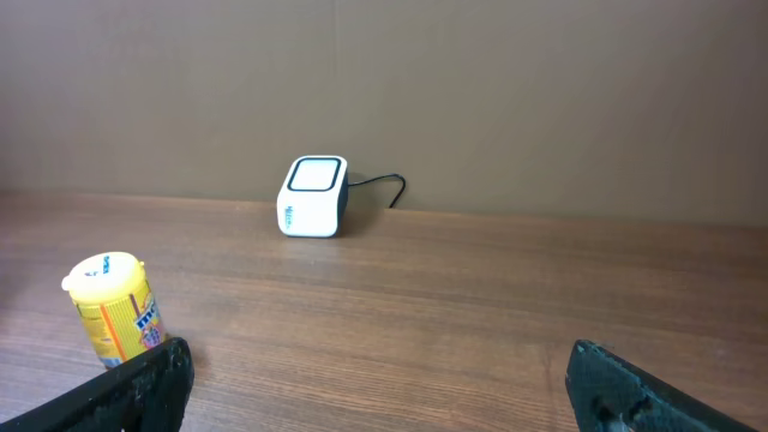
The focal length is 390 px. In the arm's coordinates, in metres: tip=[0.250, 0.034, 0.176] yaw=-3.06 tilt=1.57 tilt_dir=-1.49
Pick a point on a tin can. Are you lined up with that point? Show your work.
Tin can: at (105, 283)
Where the gripper would land if lowered straight down: below the image
Gap right in the image ≈ -0.229 m
Gap up in the image ≈ 0.191 m
Image right, in the arm's axes = (cos(yaw), sin(yaw)) = (cos(-3.06), sin(-3.06)) = (-0.997, -0.082)
Image up, in the arm's axes = (-sin(yaw), cos(yaw)) = (0.082, -0.997)
Move = gap right × image right + gap up × image up = -0.229 × (-0.997, -0.082) + 0.191 × (0.082, -0.997) = (0.244, -0.172) m
Target = tip + move = (0.250, 0.034) + (0.244, -0.172) = (0.494, -0.138) m
Distance to move = √(0.244² + (-0.172)²) = 0.299 m
Lined up (within 0.02 m)? 0.299 ≥ 0.02, so no
